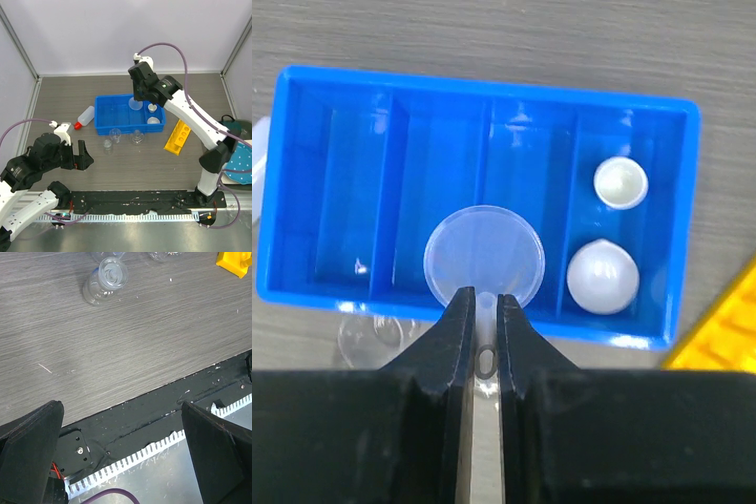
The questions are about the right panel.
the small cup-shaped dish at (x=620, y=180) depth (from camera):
371 mm
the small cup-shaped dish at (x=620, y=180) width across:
47 mm
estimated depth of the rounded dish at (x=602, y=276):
383 mm
